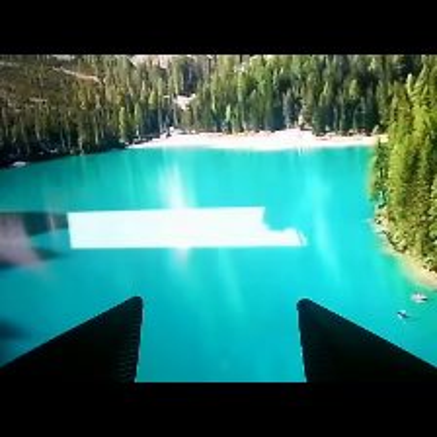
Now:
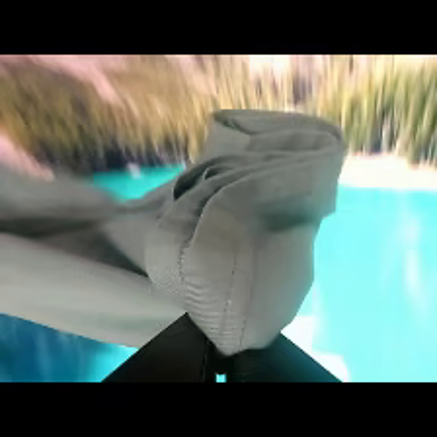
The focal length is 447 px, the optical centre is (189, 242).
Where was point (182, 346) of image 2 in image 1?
on the gripper
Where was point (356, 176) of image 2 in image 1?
[258, 143]
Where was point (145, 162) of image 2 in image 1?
[34, 150]
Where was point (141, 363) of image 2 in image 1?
on the gripper
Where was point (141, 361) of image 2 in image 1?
on the gripper
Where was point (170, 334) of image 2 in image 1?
on the gripper
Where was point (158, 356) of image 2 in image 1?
on the gripper
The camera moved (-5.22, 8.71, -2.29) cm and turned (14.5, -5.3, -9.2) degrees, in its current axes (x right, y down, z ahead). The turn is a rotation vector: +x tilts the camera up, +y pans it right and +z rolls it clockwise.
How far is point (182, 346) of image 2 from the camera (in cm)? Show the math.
Match in image 1: it moves with the camera, so can't triangulate
Depth by eye ≈ 11.9 cm
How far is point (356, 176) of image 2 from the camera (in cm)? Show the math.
Match in image 1: (258, 143)
Lens distortion: small
Corrected for the turn = (258, 143) rotated by (-14.5, 5.3, 9.2) degrees = (305, 272)
Shift in y = 272 - 176 = 96 px
Pixels from centre = 272 - 242 = 30 px
Depth = (focal length * move down - pixels from centre * move ahead) / shift = (447 * 8.71 - 30 * (-2.29)) / 96 = (3893.37 - (-68.7)) / 96 = 3962.07 / 96 = 41.3 cm
